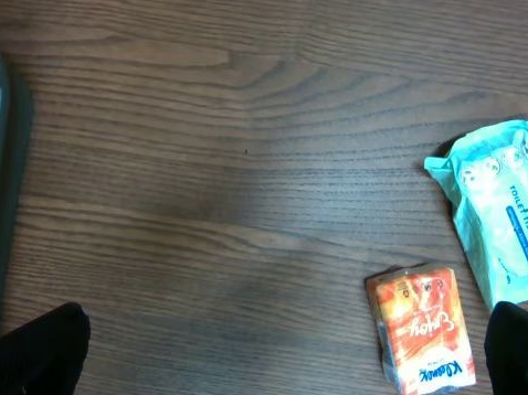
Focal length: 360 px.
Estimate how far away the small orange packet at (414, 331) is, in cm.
22.6
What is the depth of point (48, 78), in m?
0.25
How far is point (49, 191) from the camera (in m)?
0.25
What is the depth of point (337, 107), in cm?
25.7
